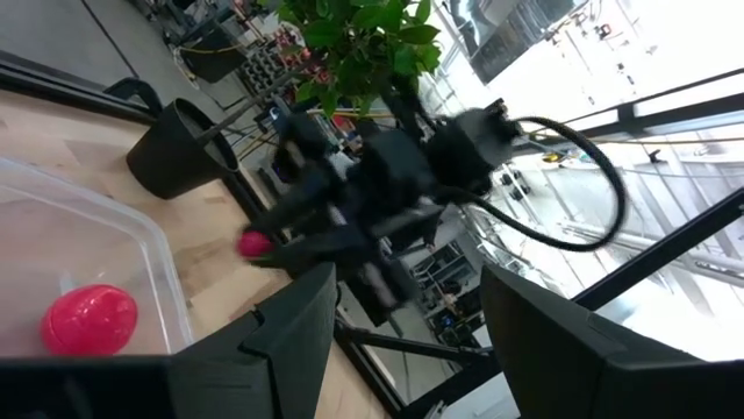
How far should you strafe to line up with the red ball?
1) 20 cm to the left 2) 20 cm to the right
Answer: 1)
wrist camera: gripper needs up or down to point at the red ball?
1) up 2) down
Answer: 2)
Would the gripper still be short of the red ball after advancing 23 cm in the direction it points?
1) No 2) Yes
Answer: 1)
